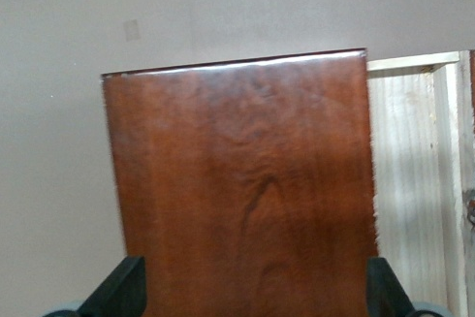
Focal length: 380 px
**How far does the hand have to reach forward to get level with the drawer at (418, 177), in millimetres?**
Approximately 279 mm.

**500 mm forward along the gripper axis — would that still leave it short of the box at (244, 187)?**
no

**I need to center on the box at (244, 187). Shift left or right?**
Left for the box at (244, 187).

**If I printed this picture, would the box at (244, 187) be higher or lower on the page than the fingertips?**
In the picture, the box at (244, 187) appears higher than the fingertips.

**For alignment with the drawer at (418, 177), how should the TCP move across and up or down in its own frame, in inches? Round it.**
Move the gripper 7 in to the right and 1 in down.

